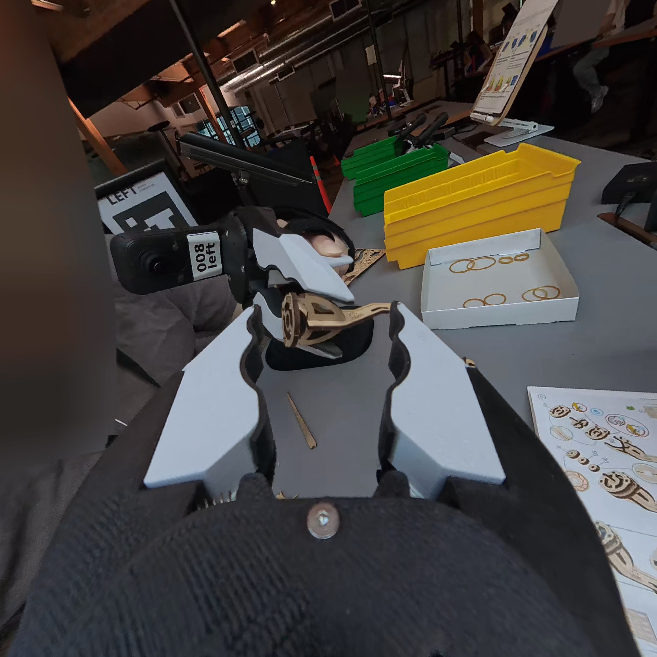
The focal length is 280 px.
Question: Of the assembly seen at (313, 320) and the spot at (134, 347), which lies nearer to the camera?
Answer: The assembly seen at (313, 320)

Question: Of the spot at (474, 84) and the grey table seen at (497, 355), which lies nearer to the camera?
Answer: The grey table seen at (497, 355)

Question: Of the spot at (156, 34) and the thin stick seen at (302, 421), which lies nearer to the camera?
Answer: The thin stick seen at (302, 421)

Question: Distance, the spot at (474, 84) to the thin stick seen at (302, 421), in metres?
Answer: 5.97 m

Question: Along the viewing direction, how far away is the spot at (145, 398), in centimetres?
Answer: 33 cm

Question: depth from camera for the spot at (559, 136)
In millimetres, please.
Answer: 3083 mm

